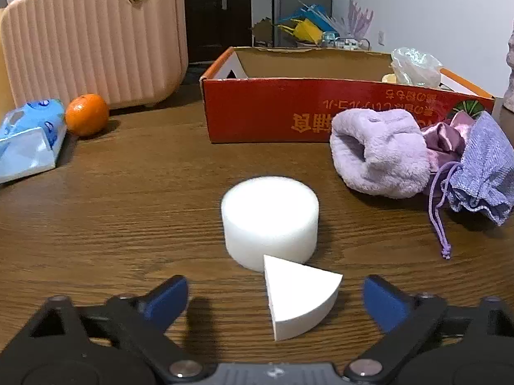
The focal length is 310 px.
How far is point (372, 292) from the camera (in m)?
0.126
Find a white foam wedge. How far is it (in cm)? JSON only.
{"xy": [302, 293], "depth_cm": 14.3}
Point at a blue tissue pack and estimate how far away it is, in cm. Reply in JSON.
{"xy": [27, 142], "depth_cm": 25.5}
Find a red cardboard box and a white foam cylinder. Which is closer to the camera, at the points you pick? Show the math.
Red cardboard box: at (258, 94), depth: about 28.0 cm
White foam cylinder: at (268, 215), depth: about 17.2 cm
Depths: 17.2 < 28.0
Closer to the camera: white foam cylinder
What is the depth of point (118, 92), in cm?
38.7
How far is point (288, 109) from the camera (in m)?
0.291
